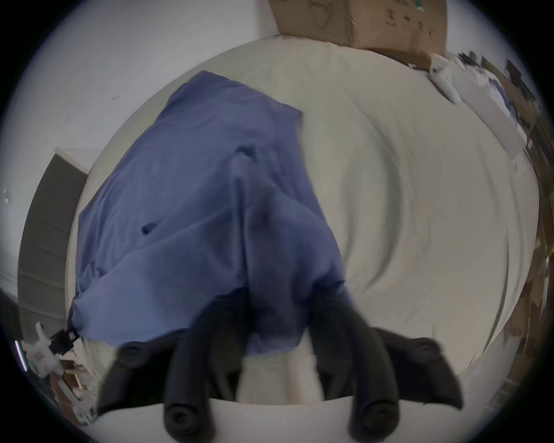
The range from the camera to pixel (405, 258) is 3.5 inches.
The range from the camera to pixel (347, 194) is 4.4 inches.
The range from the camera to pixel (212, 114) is 7.1 inches.
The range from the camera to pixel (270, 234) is 4.5 inches.
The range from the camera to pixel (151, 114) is 12.5 inches.
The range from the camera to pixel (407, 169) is 4.2 inches.
